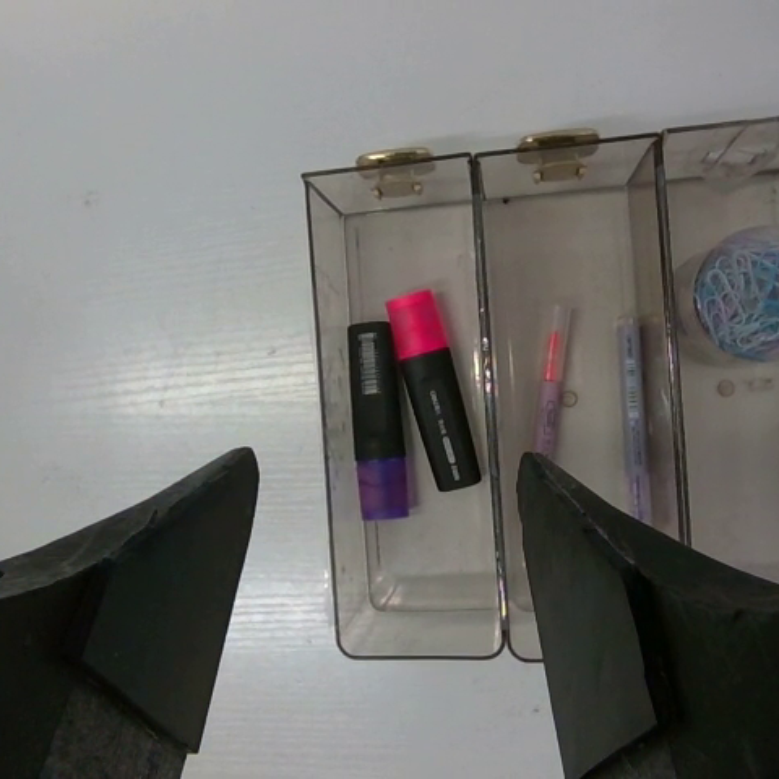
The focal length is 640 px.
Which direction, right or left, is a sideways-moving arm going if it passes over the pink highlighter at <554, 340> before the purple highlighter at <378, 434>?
left
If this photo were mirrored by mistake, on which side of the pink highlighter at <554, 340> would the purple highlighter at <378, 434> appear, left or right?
right
